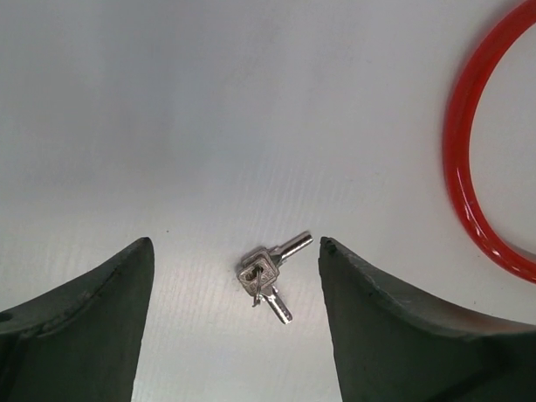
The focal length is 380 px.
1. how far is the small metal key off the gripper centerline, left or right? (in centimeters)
I need to move sideways to line up with the small metal key, and the move is 1.3 cm right.
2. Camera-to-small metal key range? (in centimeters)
The camera depth at the small metal key is 20.3 cm.
